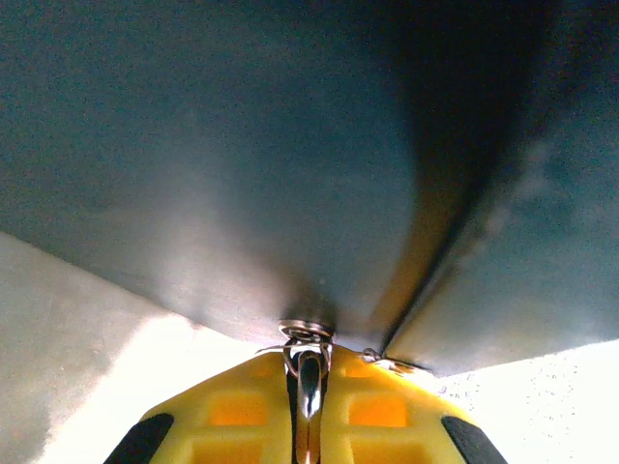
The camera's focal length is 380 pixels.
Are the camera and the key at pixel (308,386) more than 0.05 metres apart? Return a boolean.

True

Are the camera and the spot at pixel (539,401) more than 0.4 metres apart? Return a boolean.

True

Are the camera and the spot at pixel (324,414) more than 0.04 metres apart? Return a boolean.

True

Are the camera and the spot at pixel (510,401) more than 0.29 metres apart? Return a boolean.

True

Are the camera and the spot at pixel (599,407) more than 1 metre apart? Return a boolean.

False

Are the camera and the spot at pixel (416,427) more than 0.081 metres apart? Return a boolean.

False

